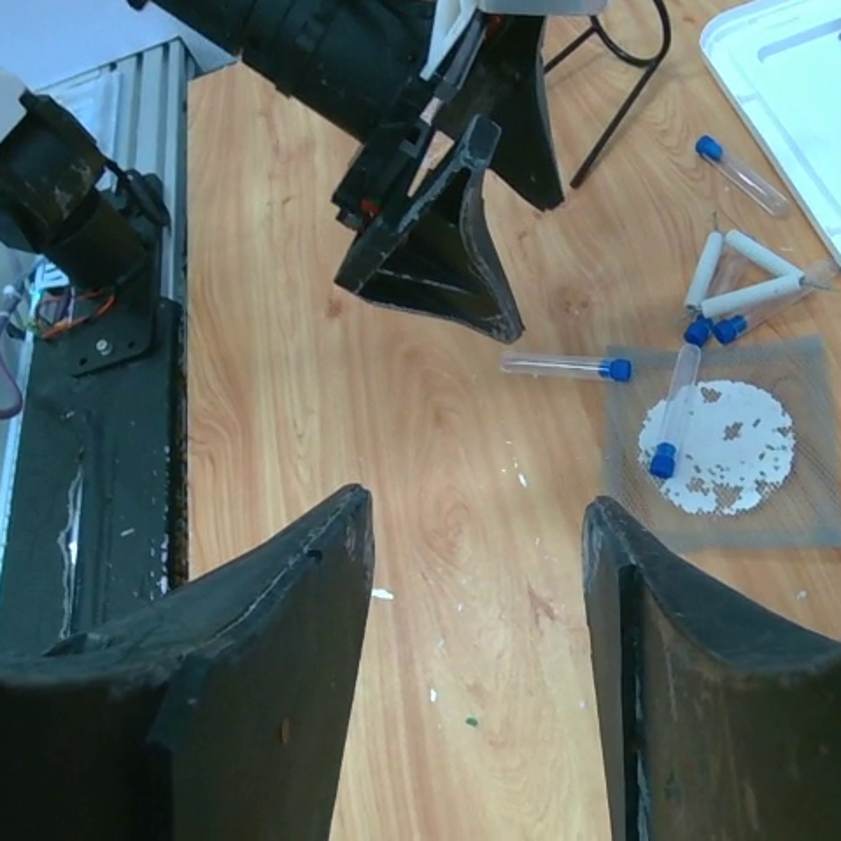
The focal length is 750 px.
<question>For the next grasp on the white disc, shift left or shift right?
A: left
B: right</question>
<answer>B: right</answer>
<question>quick check: the tiny blue-capped tube at 743,176 left or right of the tool tip
A: left
B: right</question>
<answer>B: right</answer>
<question>Give me the side offset to the blue cap at 664,456, measured from the fingertips.
A: right 9 cm
B: left 9 cm</question>
<answer>A: right 9 cm</answer>
